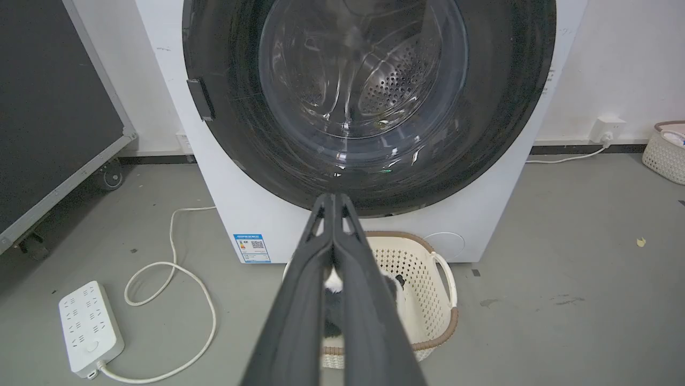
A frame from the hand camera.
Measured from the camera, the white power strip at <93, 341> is 54.7 cm away.
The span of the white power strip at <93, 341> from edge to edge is 11.4 cm.
